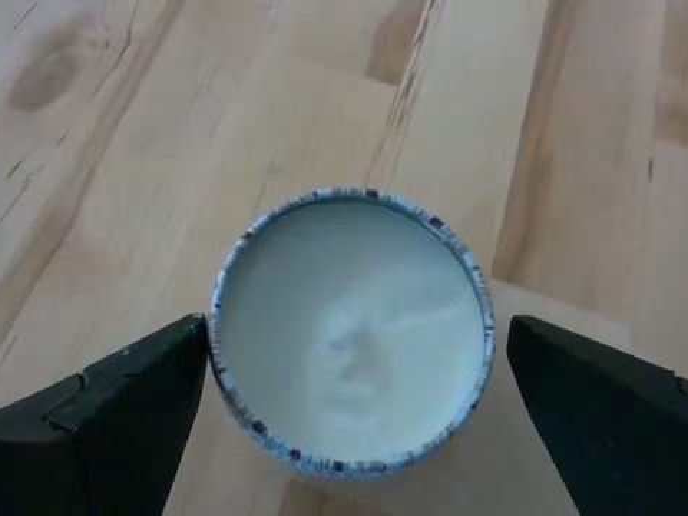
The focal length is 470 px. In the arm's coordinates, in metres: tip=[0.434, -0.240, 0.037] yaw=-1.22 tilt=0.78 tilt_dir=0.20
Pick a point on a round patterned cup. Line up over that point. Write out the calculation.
Round patterned cup: at (347, 330)
Going straight down, the gripper lands at: (358, 343)
Gap right in the image ≈ -0.004 m
Gap up in the image ≈ 0.001 m
Image right, in the arm's axes = (cos(yaw), sin(yaw)) = (cos(-1.22), sin(-1.22)) = (0.344, -0.939)
Image up, in the arm's axes = (-sin(yaw), cos(yaw)) = (0.939, 0.344)
Move = gap right × image right + gap up × image up = -0.004 × (0.344, -0.939) + 0.001 × (0.939, 0.344) = (0.000, 0.004) m
Goal = tip + move = (0.434, -0.240) + (0.000, 0.004) = (0.434, -0.236) m
Length of the move = √(0.000² + 0.004²) = 0.004 m
Lined up already (within 0.02 m)? 0.004 < 0.02, so yes
